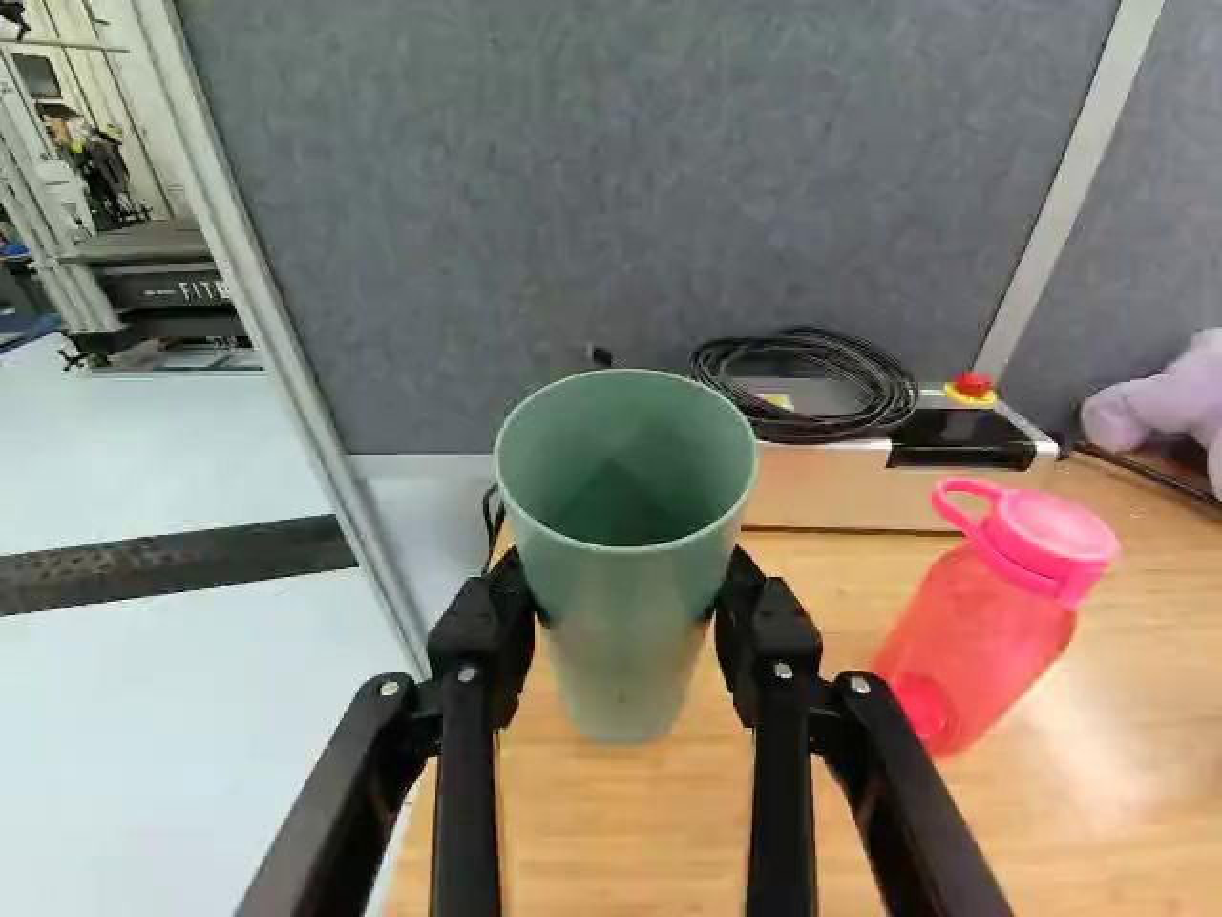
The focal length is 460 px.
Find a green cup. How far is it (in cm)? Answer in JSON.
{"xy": [625, 467], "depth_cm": 18.7}
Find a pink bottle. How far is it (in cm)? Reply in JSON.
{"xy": [990, 619], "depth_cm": 21.1}
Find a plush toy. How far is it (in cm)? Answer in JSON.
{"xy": [1121, 415], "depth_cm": 53.4}
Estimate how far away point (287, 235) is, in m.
0.46
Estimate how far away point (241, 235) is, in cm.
44.7
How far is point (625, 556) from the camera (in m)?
0.12
